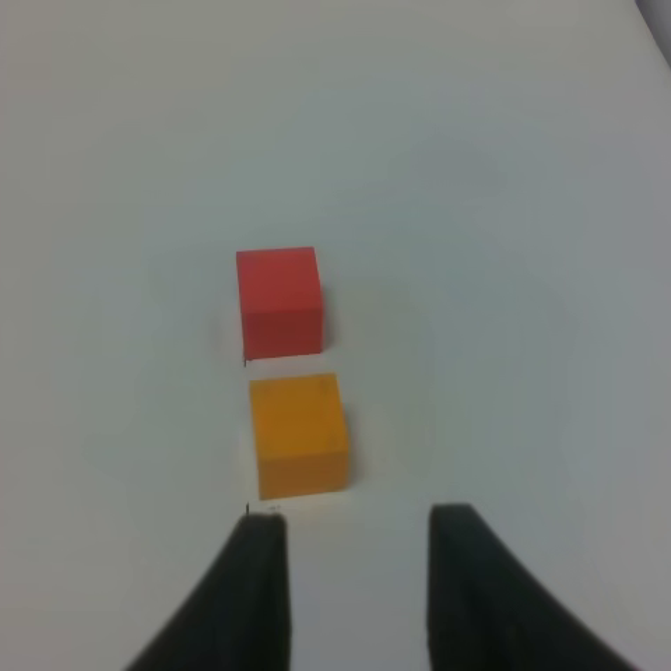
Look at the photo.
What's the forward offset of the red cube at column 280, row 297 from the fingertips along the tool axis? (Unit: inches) 11.1 in more.
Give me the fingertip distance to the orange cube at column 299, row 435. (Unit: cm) I'd put it at 24.0 cm.
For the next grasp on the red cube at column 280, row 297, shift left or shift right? Left for the red cube at column 280, row 297.
